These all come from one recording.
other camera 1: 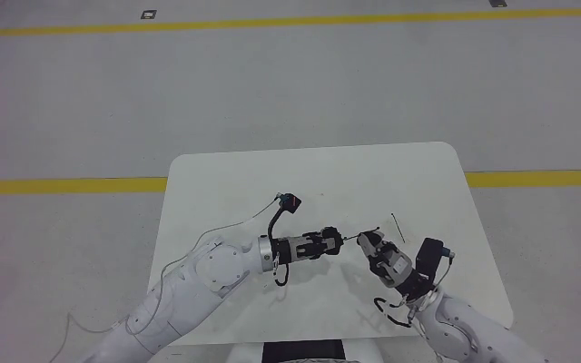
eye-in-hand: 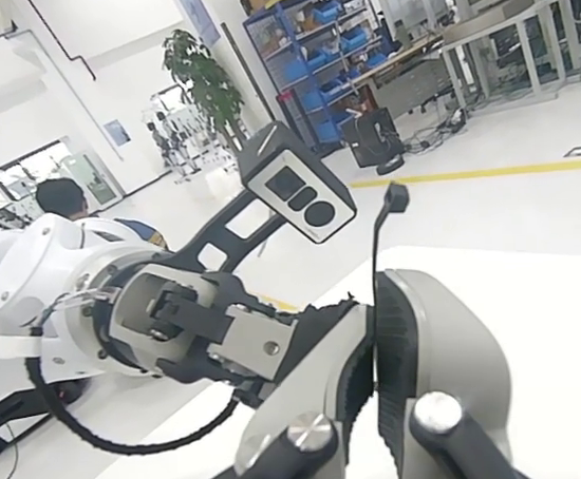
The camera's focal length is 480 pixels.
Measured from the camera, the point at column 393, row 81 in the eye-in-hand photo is 13.4 ft away.
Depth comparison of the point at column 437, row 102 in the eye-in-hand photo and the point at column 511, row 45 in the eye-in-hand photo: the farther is the point at column 437, row 102 in the eye-in-hand photo.
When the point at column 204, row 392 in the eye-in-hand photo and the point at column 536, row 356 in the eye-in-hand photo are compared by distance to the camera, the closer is the point at column 536, row 356 in the eye-in-hand photo.
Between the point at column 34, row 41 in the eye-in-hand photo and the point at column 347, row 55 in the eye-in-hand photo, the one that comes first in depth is the point at column 347, row 55 in the eye-in-hand photo.
